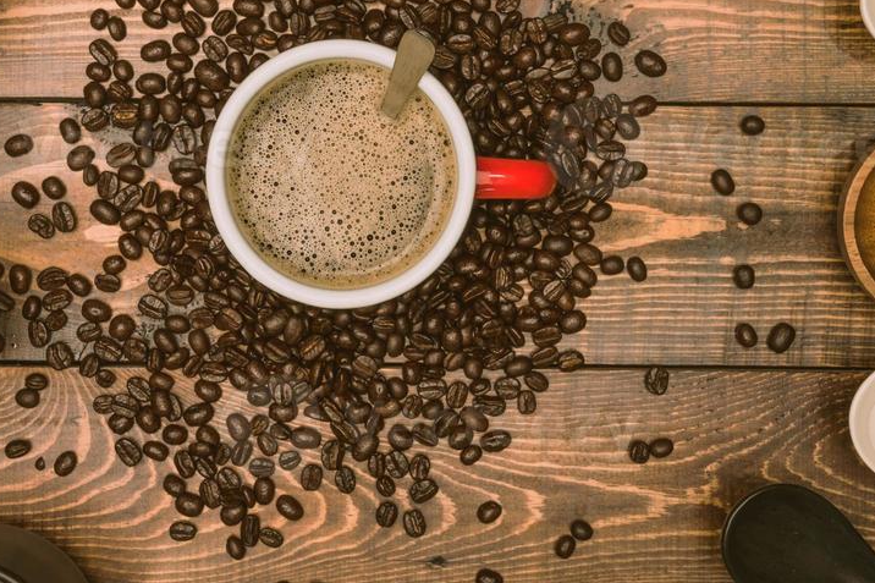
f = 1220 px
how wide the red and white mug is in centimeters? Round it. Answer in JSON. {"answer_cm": 9}
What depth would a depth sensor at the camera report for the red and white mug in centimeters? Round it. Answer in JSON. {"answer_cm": 39}
